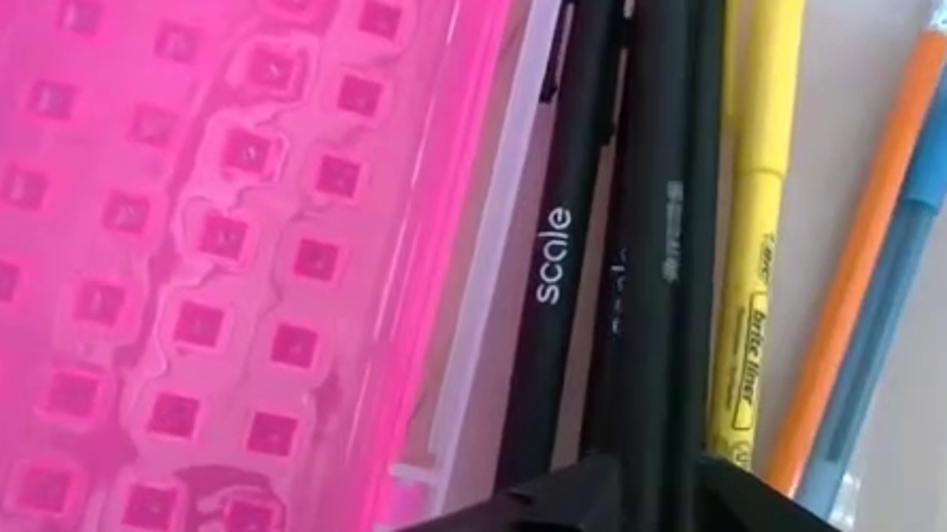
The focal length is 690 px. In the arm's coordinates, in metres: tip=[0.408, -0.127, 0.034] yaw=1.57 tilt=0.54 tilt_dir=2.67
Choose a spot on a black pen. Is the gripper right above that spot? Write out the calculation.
Black pen: at (654, 296)
Spot straight below the gripper: (582, 480)
Offset right in the picture: about 0.009 m
Offset up in the picture: about 0.034 m
Picture right, in the arm's axes = (cos(yaw), sin(yaw)) = (cos(1.57), sin(1.57)) = (0.001, 1.000)
Picture up, in the arm's axes = (-sin(yaw), cos(yaw)) = (-1.000, 0.001)
Move = offset right * picture right + offset up * picture up = 0.009 * (0.001, 1.000) + 0.034 * (-1.000, 0.001) = (-0.034, 0.009) m
New position = tip + move = (0.408, -0.127) + (-0.034, 0.009) = (0.374, -0.118) m
Distance to move = sqrt((-0.034)^2 + 0.009^2) = 0.035 m
Lined up (within 0.02 m)? 0.035 >= 0.02, so no
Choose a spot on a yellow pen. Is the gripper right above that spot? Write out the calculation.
Yellow pen: at (756, 233)
Spot straight below the gripper: (582, 480)
Offset right in the picture: about 0.032 m
Offset up in the picture: about 0.048 m
Picture right, in the arm's axes = (cos(yaw), sin(yaw)) = (cos(1.57), sin(1.57)) = (0.001, 1.000)
Picture up, in the arm's axes = (-sin(yaw), cos(yaw)) = (-1.000, 0.001)
Move = offset right * picture right + offset up * picture up = 0.032 * (0.001, 1.000) + 0.048 * (-1.000, 0.001) = (-0.048, 0.032) m
New position = tip + move = (0.408, -0.127) + (-0.048, 0.032) = (0.360, -0.095) m
Distance to move = sqrt((-0.048)^2 + 0.032^2) = 0.058 m
Lined up (within 0.02 m)? 0.058 >= 0.02, so no
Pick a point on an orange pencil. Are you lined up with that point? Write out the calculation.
Orange pencil: at (852, 256)
Spot straight below the gripper: (582, 480)
Offset right in the picture: about 0.059 m
Offset up in the picture: about 0.048 m
Picture right, in the arm's axes = (cos(yaw), sin(yaw)) = (cos(1.57), sin(1.57)) = (0.001, 1.000)
Picture up, in the arm's axes = (-sin(yaw), cos(yaw)) = (-1.000, 0.001)
Move = offset right * picture right + offset up * picture up = 0.059 * (0.001, 1.000) + 0.048 * (-1.000, 0.001) = (-0.048, 0.059) m
New position = tip + move = (0.408, -0.127) + (-0.048, 0.059) = (0.360, -0.068) m
Distance to move = sqrt((-0.048)^2 + 0.059^2) = 0.076 m
Lined up (within 0.02 m)? 0.076 >= 0.02, so no
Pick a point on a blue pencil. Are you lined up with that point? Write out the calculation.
Blue pencil: at (903, 277)
Spot straight below the gripper: (582, 480)
Offset right in the picture: about 0.070 m
Offset up in the picture: about 0.043 m
Picture right, in the arm's axes = (cos(yaw), sin(yaw)) = (cos(1.57), sin(1.57)) = (0.001, 1.000)
Picture up, in the arm's axes = (-sin(yaw), cos(yaw)) = (-1.000, 0.001)
Move = offset right * picture right + offset up * picture up = 0.070 * (0.001, 1.000) + 0.043 * (-1.000, 0.001) = (-0.043, 0.070) m
New position = tip + move = (0.408, -0.127) + (-0.043, 0.070) = (0.365, -0.057) m
Distance to move = sqrt((-0.043)^2 + 0.070^2) = 0.082 m
Lined up (within 0.02 m)? 0.082 >= 0.02, so no
